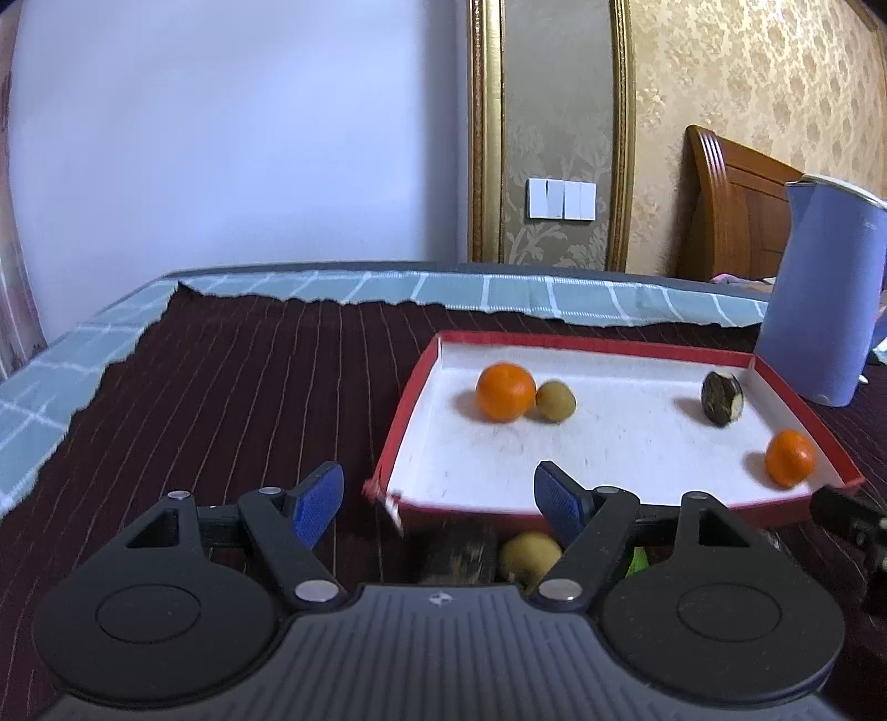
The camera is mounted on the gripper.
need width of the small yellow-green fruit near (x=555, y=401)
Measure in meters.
Around 0.030 m across.
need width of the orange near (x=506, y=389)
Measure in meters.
Around 0.042 m across.
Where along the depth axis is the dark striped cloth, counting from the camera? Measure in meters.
I'd say 0.323 m.
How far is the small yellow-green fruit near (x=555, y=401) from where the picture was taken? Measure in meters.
The depth is 0.284 m.
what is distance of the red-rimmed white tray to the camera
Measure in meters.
It's roughly 0.278 m from the lens.
